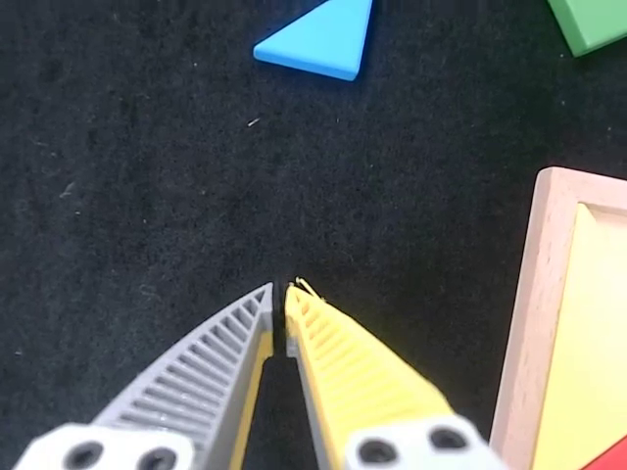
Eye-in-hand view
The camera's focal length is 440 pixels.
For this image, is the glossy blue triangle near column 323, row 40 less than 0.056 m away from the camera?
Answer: no
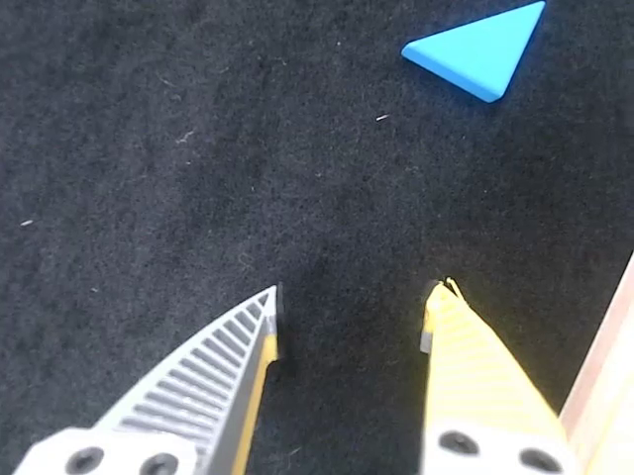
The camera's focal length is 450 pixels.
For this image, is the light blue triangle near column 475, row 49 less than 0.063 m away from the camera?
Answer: no
